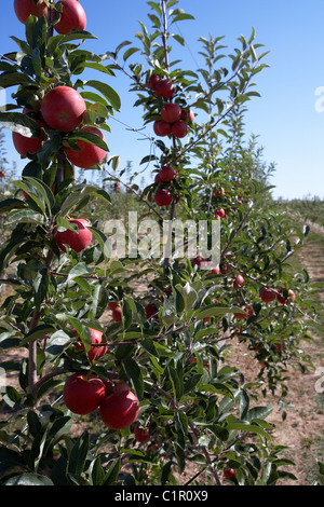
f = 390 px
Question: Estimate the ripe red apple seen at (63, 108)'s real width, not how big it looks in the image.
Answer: To fit around the ripe red apple seen at (63, 108), the fingers should spread 0.076 m.

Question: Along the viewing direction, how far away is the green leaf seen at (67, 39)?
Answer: The green leaf seen at (67, 39) lies at roughly 0.701 m from the camera.

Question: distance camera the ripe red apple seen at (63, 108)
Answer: From the viewpoint of this photo, the ripe red apple seen at (63, 108) is 0.663 m away.

